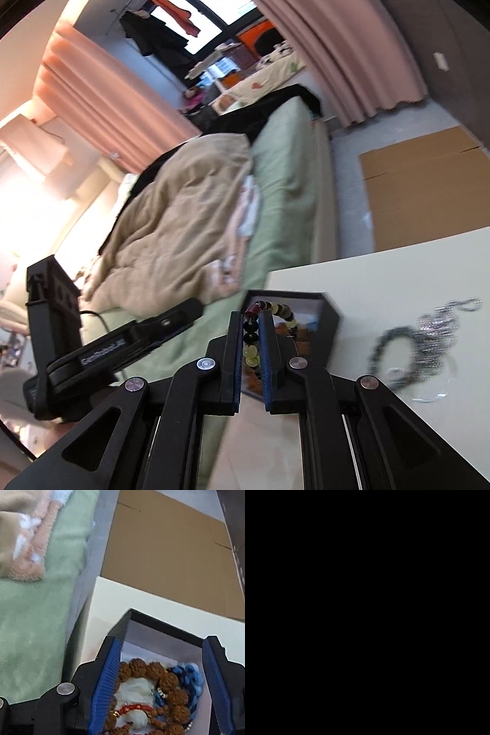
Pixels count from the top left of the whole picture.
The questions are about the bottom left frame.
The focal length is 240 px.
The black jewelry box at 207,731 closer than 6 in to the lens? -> no
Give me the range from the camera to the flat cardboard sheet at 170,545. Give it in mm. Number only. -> 1025
